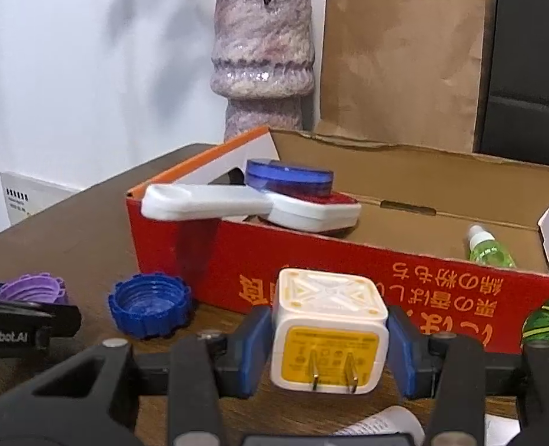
Estimate the real-world distance between the spot at pixel column 446, row 294 and the spot at pixel column 217, row 308. Measure in inches. Just the number.
5.9
Does the red box at pixel column 445, row 288 or the white plug cube at pixel column 328, row 332 sit farther from the camera?
red box
Please compute the straight-line distance between the white plug cube at pixel column 328, row 332 and the red box at pixel column 445, row 288. Measure in inches. Just the number.
4.3
What's the z-distance of the spot at pixel column 319, row 45 from the camera, in inches? Just the number.
21.7
The spot at pixel column 319, row 45 is how far from the spot at pixel column 391, row 192, in inches? Just the number.
9.6
Which is closer: the spot at pixel column 479, row 152, the spot at pixel column 446, row 294?
spot at pixel column 446, row 294
What is the depth value of the spot at pixel column 391, row 192, in inches? Just the number.
17.3
How much more distant from the viewpoint is the spot at pixel column 531, row 42 than the spot at pixel column 217, row 308, in inches? Just the number.
2.5
